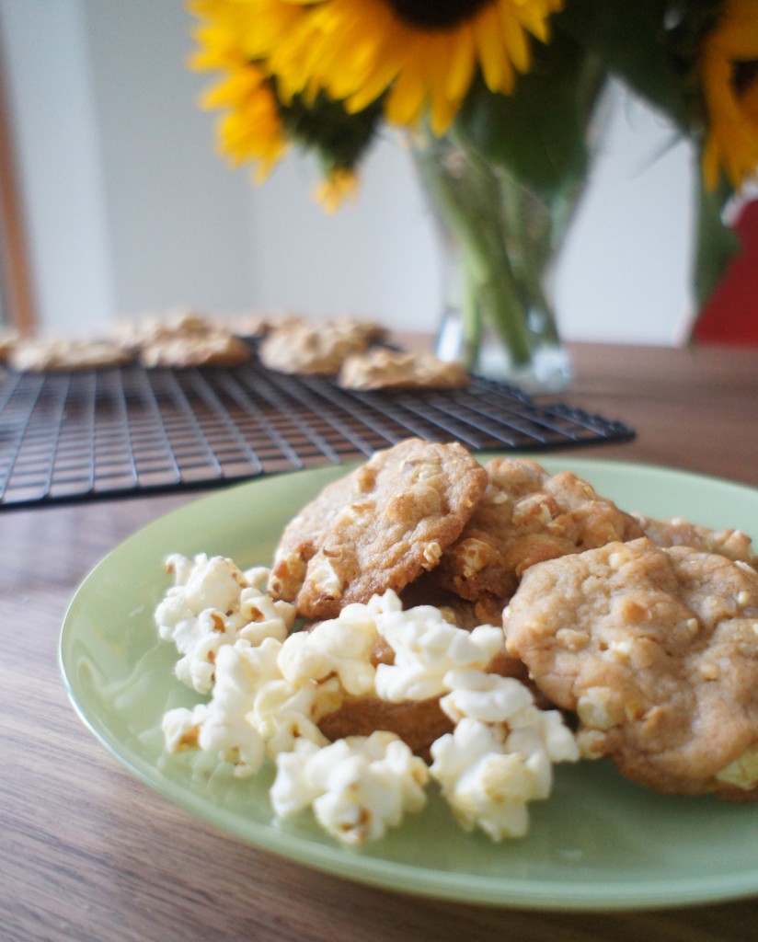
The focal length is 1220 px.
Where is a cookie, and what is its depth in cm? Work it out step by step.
Position in the image: (375, 526)
Opposite edges: (274, 596), (474, 459)
Size in pixels = sqrt((474 - 274)**2 + (596 - 459)**2) = 242 px
Real size ~ 7.6 cm
Depth = focal length * real size / size in pixels = 1220 * 7.6 / 242 = 38.3 cm
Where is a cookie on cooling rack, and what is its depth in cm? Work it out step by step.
Position in the image: (399, 371)
Opposite edges: (340, 369), (467, 374)
Size in pixels = sqrt((467 - 340)**2 + (374 - 369)**2) = 127 px
Real size ~ 7.2 cm
Depth = focal length * real size / size in pixels = 1220 * 7.2 / 127 = 69.2 cm
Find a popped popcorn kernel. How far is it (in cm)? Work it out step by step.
Position in the image: (497, 752)
Opposite edges: (493, 675), (501, 837)
Size in pixels = sqrt((501 - 493)**2 + (837 - 675)**2) = 162 px
Real size ~ 4.2 cm
Depth = focal length * real size / size in pixels = 1220 * 4.2 / 162 = 31.6 cm
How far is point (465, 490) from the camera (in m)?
0.38
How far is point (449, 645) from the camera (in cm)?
32.1
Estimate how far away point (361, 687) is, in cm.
33.2
